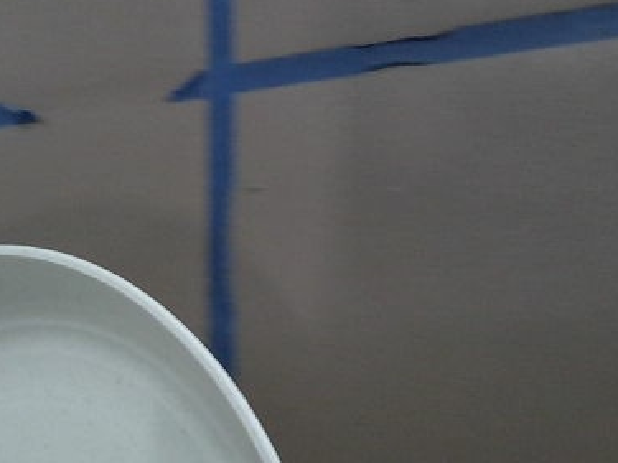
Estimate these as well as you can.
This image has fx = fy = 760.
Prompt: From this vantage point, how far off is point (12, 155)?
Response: roughly 27.8 centimeters

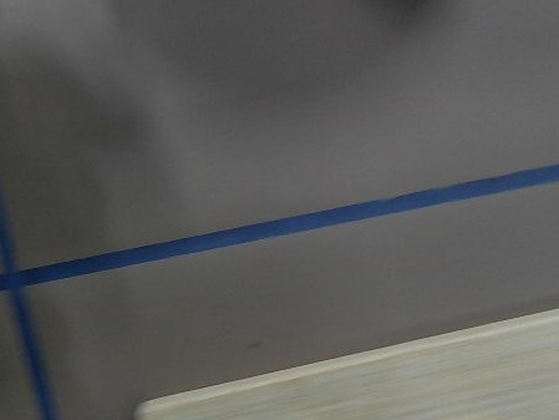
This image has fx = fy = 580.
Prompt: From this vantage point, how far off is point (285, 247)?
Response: roughly 34.4 centimeters

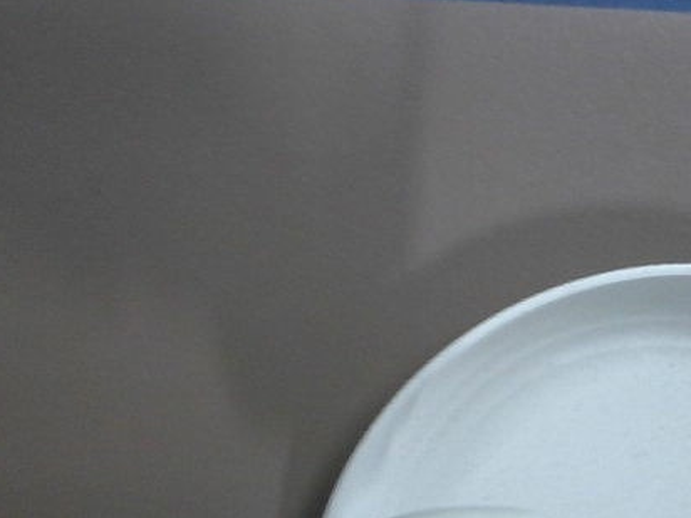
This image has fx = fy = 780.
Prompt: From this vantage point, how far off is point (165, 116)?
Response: roughly 23.4 centimeters

